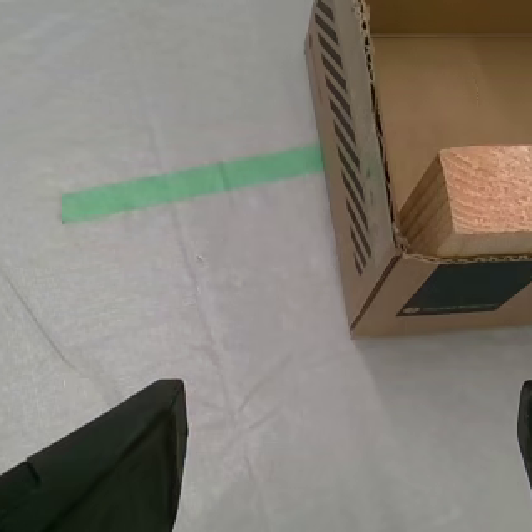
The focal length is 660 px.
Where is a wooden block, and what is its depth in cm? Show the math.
Location: (516, 198)
Endpoints: (497, 147), (502, 254)
Span in the image = sqrt((502 - 497)^2 + (254 - 147)^2) = 107 px
Physical span: about 4.1 cm
Depth = focal length * physical span / span in the image = 660 * 4.1 / 107 = 25.3 cm
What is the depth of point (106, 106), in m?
0.392
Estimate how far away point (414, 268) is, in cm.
26.8
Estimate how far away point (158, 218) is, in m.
0.369
